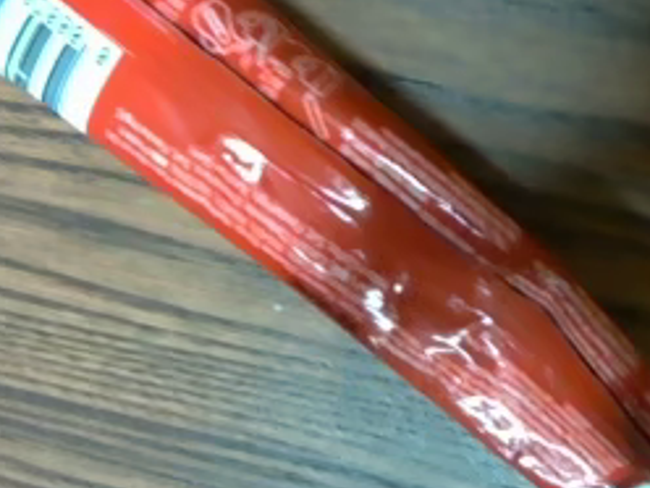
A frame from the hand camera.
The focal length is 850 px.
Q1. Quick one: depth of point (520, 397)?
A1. 104 millimeters

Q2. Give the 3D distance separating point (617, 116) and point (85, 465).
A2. 106 millimeters

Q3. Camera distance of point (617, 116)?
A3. 99 millimeters

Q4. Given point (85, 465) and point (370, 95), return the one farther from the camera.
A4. point (85, 465)

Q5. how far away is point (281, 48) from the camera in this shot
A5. 103 millimeters

